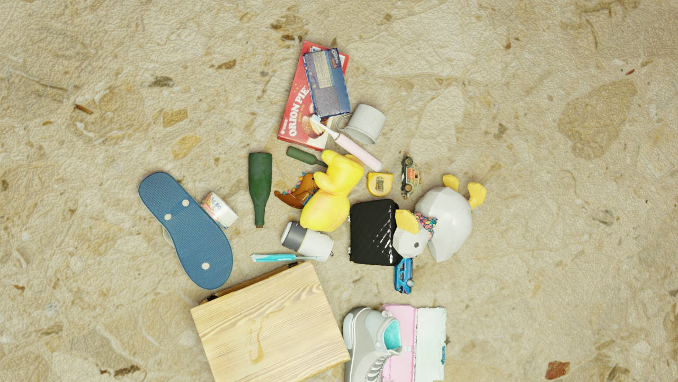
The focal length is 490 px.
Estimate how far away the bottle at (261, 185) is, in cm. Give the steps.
Opposite edges: (260, 152), (260, 228)
Actual size across the line of sight ≈ 17.5 cm
Apparent size = 228 - 152 = 76 px
Distance = focal length · actual size / apparent size = 490 · 17.5 / 76 = 112.8 cm
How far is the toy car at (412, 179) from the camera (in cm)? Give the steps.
Opposite edges: (407, 154), (406, 199)
Actual size across the line of sight ≈ 11.0 cm
Apparent size = √((407 - 406)² + (199 - 154)²) = 45 px
Distance = focal length · actual size / apparent size = 490 · 11.0 / 45 = 119.8 cm
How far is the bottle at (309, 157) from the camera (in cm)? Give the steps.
Opposite edges: (286, 149), (327, 166)
Actual size across the line of sight ≈ 10.5 cm
Apparent size = √((327 - 286)² + (166 - 149)²) = 44 px
Distance = focal length · actual size / apparent size = 490 · 10.5 / 44 = 116.9 cm
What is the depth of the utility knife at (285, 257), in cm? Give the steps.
Opposite edges: (251, 258), (320, 258)
Actual size across the line of sight ≈ 16.0 cm
Apparent size = 320 - 251 = 69 px
Distance = focal length · actual size / apparent size = 490 · 16.0 / 69 = 113.6 cm
